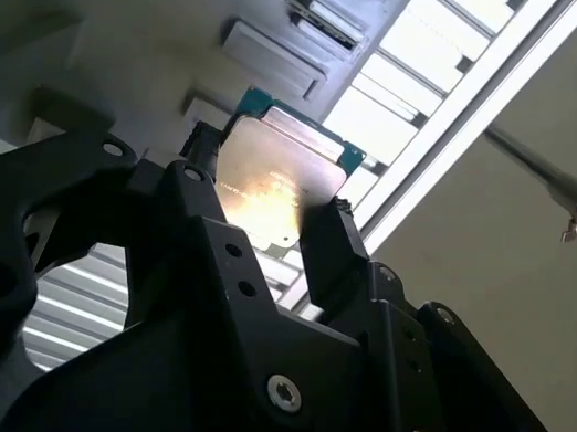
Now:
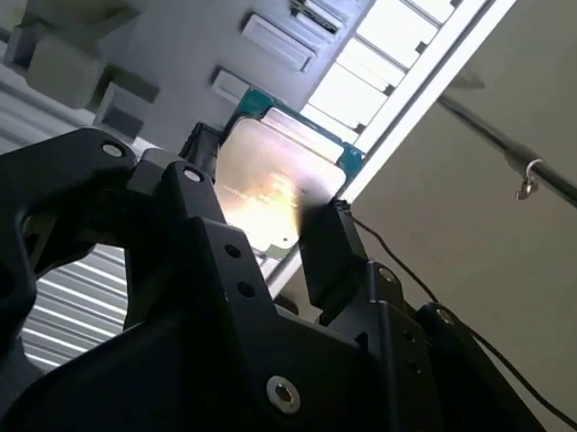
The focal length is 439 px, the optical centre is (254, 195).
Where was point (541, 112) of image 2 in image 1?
[560, 120]
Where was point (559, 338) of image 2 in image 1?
[573, 356]
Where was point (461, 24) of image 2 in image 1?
[521, 35]
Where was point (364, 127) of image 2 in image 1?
[386, 167]
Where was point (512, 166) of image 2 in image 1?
[556, 199]
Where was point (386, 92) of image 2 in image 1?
[416, 122]
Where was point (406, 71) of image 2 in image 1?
[444, 96]
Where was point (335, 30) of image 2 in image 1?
[352, 44]
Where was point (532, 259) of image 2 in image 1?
[546, 274]
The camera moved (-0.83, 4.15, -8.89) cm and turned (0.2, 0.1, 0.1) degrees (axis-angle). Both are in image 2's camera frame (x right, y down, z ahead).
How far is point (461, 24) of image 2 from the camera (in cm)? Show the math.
Same point in image 1: (521, 35)
Lens distortion: small
Corrected for the turn = (521, 35) rotated by (-0.2, -0.1, -0.1) degrees = (519, 36)
Shift in x = 519 − 461 = 58 px
Pixels from centre = 519 − 254 = 265 px
Depth = (focal length × move right − pixels from centre × move ahead) / shift = (439 × (-0.83) − 265 × (-8.89)) / 58 = (-364.37 − (-2355.85)) / 58 = 1991.48 / 58 = 34.3 cm
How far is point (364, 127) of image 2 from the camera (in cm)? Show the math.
Same point in image 1: (386, 167)
Lens distortion: small
Corrected for the turn = (386, 167) rotated by (-0.2, -0.1, -0.1) degrees = (385, 168)
Shift in y = 168 − 127 = 41 px
Pixels from centre = 168 − 195 = -27 px
Depth = (focal length × move down − pixels from centre × move ahead) / shift = (439 × 4.15 − (-27) × (-8.89)) / 41 = (1821.85 − 240.03) / 41 = 1581.82 / 41 = 38.6 cm
